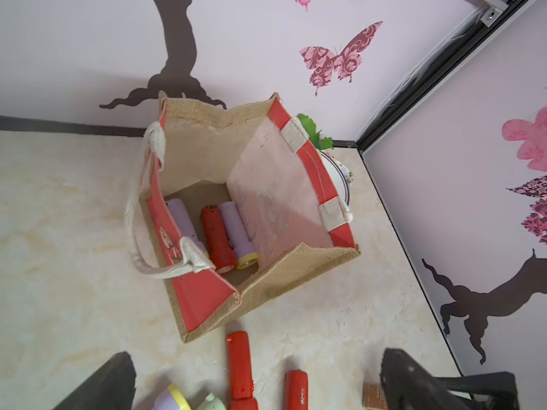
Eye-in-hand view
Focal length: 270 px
Question: In the left-right direction, how far is the bag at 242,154 from the fingers?
Answer: 0.023 meters left

Question: Left/right offset of the red flashlight at 242,407 with respect to the end effector?
Answer: 0.018 meters left

Question: my fingertips and the lilac flashlight at 245,252: how far apart?
Answer: 0.406 meters

Question: How far does the arm still need to advance before the fingertips are even with the red flashlight at 242,407?
Answer: 0.171 meters

